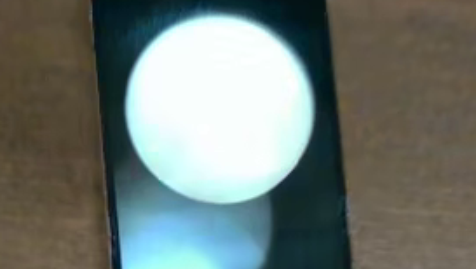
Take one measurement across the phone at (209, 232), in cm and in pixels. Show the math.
Real size ≈ 7.2 cm
Endpoints: (111, 241), (345, 220)
Size in the image = √((345 - 111)² + (241 - 220)²) = 235 px
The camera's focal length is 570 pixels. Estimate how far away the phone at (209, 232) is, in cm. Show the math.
Distance from the camera = focal length · real size / size in the image = 570 · 7.2 / 235 = 17.5 cm
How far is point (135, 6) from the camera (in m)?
0.174
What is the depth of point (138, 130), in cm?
17.2
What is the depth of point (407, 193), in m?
0.179
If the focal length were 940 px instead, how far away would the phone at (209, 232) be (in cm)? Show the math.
Distance from the camera = focal length · real size / size in the image = 940 · 7.2 / 235 = 28.8 cm
